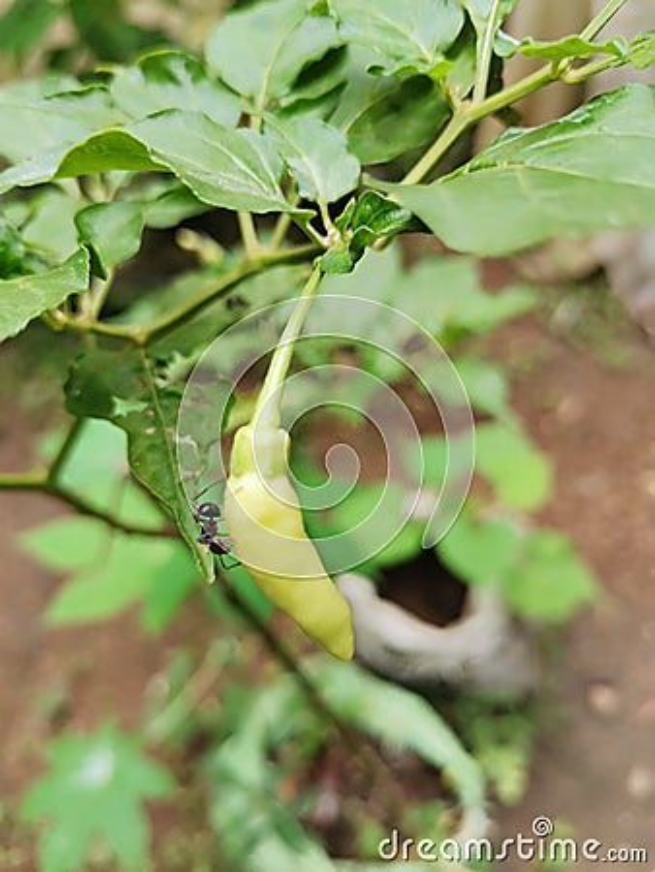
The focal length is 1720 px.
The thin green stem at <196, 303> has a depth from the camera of 0.28 m.
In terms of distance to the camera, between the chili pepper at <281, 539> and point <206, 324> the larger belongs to point <206, 324>.
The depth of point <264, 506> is 0.23 m.
